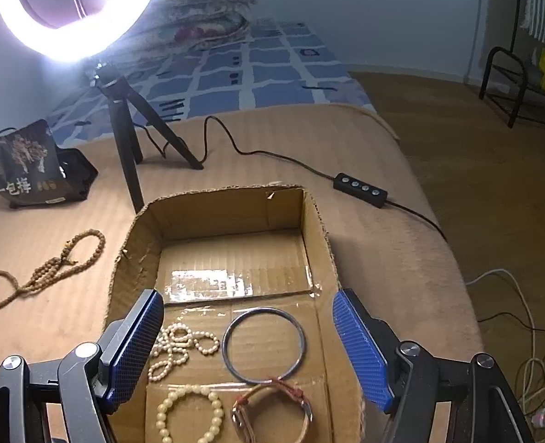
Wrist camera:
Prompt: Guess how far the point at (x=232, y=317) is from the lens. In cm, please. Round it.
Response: 24 centimeters

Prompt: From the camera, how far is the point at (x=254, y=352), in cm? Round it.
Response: 22 centimeters

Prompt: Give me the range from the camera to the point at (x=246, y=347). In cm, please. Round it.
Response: 22 centimeters

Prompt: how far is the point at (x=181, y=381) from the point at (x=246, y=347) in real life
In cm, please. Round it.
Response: 7 centimeters

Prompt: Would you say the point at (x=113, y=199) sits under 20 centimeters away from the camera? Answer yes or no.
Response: no

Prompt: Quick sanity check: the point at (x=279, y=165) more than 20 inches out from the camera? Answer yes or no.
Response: no

